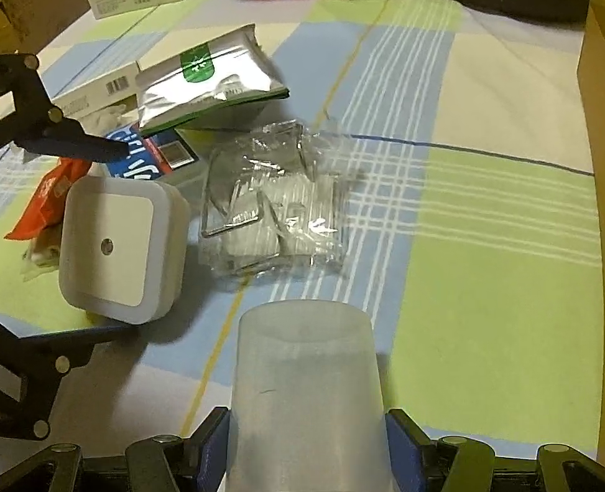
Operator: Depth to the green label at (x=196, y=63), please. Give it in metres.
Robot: It's 0.258 metres away.
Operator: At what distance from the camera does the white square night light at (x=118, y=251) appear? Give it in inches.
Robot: Somewhere near 7.8 inches.
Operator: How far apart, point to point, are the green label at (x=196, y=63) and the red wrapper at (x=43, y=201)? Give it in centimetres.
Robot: Roughly 12.1 centimetres.
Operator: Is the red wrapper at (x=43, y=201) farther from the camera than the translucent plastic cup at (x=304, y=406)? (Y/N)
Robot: Y
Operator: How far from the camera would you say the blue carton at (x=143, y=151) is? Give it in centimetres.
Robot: Estimated at 25.9 centimetres.
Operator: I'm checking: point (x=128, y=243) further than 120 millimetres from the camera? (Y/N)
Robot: Y
